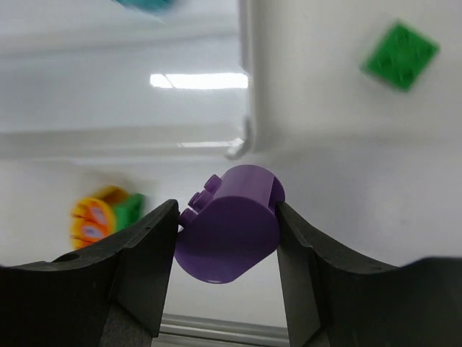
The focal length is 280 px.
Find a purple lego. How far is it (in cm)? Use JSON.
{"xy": [231, 224], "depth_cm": 13.5}
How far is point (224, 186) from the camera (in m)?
0.144
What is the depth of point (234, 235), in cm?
13.7
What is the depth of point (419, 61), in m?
0.180
